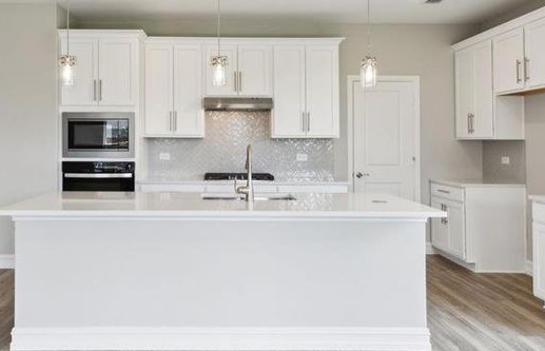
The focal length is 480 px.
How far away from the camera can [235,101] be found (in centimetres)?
522

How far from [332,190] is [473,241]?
1.49 metres

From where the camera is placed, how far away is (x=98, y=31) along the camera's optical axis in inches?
189

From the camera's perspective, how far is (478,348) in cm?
326

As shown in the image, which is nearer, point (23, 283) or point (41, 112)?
point (23, 283)

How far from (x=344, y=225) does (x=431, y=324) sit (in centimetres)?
116

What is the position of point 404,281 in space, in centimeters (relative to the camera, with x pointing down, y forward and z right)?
(67, 319, 82)

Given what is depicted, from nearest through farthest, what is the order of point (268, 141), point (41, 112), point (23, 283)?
point (23, 283) → point (41, 112) → point (268, 141)

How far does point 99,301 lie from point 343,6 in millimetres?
3878

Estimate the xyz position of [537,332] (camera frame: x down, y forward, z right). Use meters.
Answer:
(1.07, 3.57, 1.80)

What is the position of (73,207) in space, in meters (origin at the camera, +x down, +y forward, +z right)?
(0.19, 2.86, -1.24)

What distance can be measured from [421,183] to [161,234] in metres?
3.79

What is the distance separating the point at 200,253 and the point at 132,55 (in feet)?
8.91

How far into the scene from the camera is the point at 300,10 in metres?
5.22

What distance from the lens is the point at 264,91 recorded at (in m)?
5.33

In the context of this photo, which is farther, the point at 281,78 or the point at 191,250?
the point at 281,78

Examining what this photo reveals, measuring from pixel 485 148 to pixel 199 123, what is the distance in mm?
3382

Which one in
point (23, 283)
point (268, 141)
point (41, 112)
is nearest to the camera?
point (23, 283)

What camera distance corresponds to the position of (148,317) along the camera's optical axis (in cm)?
303

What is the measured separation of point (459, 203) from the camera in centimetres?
526

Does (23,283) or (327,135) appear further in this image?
(327,135)

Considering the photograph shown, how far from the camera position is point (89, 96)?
4816 mm

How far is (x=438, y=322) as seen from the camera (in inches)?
146
